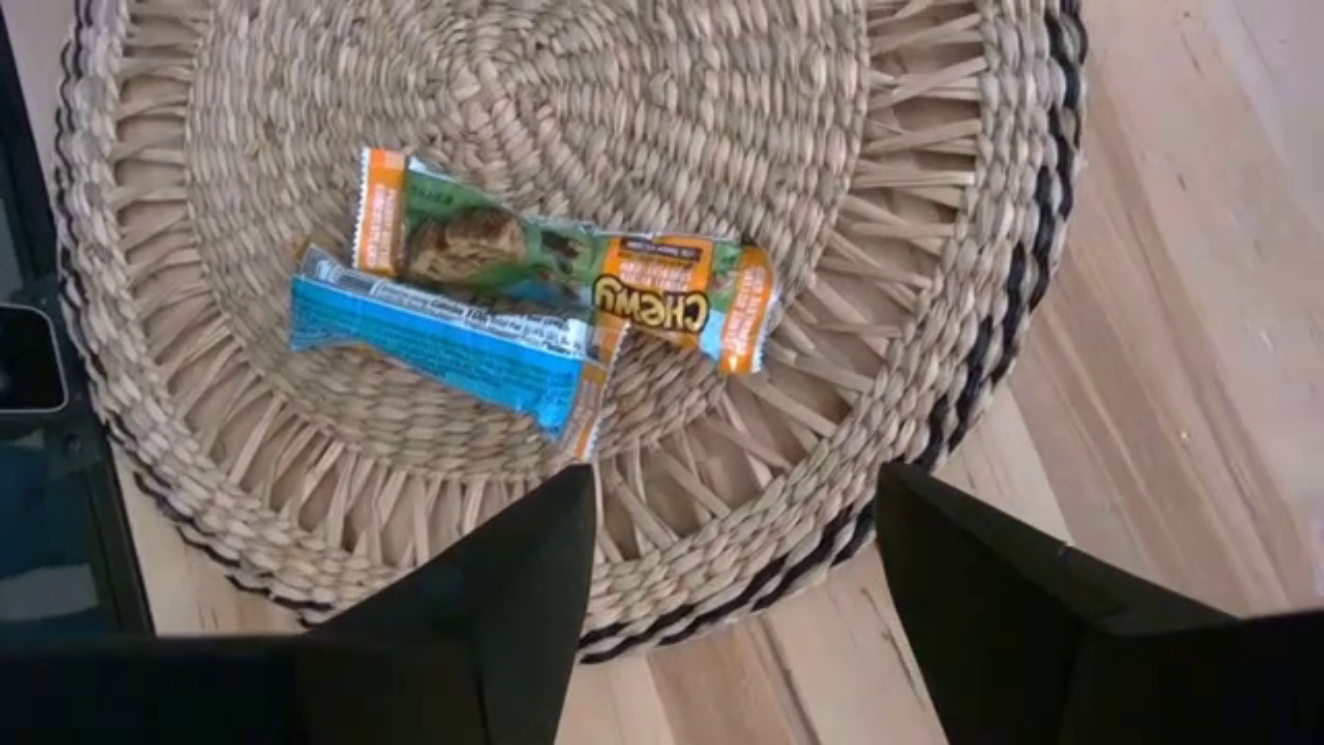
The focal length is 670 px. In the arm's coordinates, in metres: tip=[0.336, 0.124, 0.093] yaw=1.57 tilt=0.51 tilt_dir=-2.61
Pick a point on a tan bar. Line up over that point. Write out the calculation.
Tan bar: at (559, 261)
Where the gripper would land: (797, 458)
Offset right in the picture ≈ -0.064 m
Offset up in the picture ≈ 0.057 m
Picture right, in the arm's axes = (cos(yaw), sin(yaw)) = (cos(1.57), sin(1.57)) = (0.001, 1.000)
Picture up, in the arm's axes = (-sin(yaw), cos(yaw)) = (-1.000, 0.001)
Move = offset right * picture right + offset up * picture up = -0.064 * (0.001, 1.000) + 0.057 * (-1.000, 0.001) = (-0.057, -0.064) m
Target = tip + move = (0.336, 0.124) + (-0.057, -0.064) = (0.279, 0.060) m
Distance to move = sqrt((-0.057)^2 + (-0.064)^2) = 0.086 m
Lined up before moving (within 0.02 m)? 0.086 >= 0.02, so no
